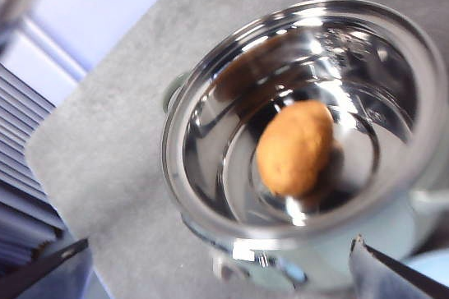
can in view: false
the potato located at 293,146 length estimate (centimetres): 9.2
